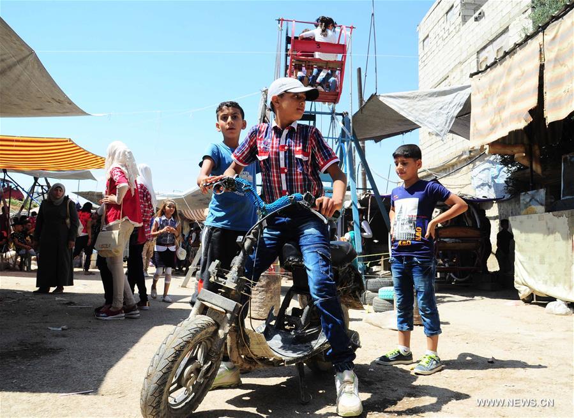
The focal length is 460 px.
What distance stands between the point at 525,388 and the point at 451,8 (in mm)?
19205

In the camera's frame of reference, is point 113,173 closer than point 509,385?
No

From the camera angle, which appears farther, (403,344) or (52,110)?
(52,110)

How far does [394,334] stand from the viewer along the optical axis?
17.5 ft

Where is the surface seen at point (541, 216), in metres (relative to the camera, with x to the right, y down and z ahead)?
(4.22, 0.12, 7.55)

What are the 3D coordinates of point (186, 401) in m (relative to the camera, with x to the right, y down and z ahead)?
(-0.51, 0.99, 2.34)

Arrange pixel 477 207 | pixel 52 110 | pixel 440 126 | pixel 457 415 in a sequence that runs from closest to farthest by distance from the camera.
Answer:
pixel 457 415
pixel 52 110
pixel 440 126
pixel 477 207

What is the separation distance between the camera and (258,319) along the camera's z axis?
6.20 meters

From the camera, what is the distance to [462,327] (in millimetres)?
5828

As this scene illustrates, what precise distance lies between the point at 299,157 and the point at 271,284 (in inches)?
141

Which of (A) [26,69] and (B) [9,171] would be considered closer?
(A) [26,69]

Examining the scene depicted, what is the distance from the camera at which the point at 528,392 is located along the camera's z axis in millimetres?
3096

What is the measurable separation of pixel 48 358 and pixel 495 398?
131 inches

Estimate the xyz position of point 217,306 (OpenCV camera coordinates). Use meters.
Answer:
(-0.37, 0.51, 2.40)

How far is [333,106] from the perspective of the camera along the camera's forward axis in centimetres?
1066

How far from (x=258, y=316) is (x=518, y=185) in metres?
8.86

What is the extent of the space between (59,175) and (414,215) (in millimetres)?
13694

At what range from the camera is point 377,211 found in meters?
14.1

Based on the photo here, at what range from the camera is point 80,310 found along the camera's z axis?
6039mm

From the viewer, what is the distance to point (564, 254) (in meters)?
6.92

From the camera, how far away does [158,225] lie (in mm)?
8141

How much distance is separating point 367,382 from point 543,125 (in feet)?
25.0

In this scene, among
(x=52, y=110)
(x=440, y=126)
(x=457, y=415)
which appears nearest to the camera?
(x=457, y=415)
